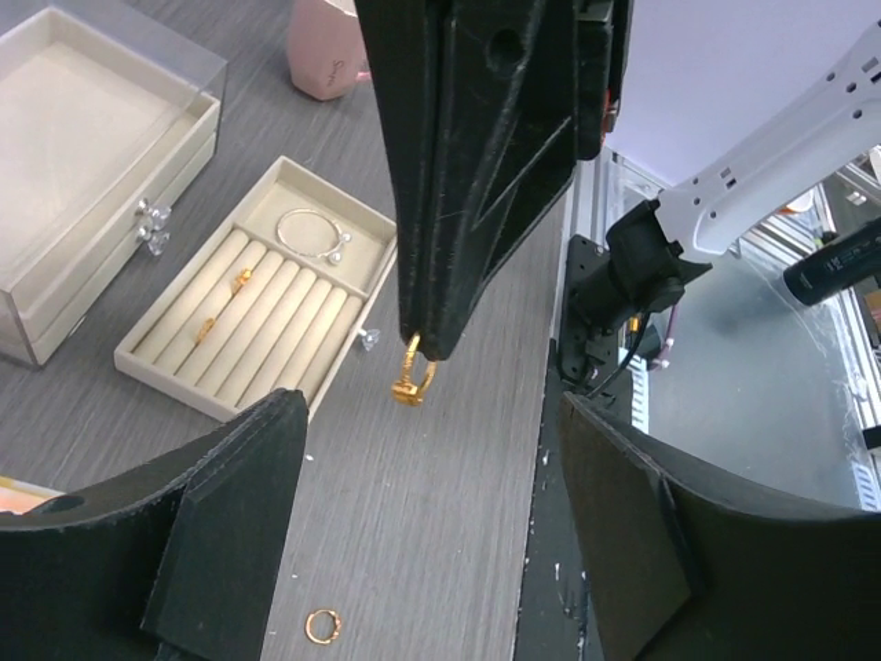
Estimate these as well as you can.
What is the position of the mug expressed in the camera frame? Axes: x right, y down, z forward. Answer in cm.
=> [-10.9, -27.0, 50.2]
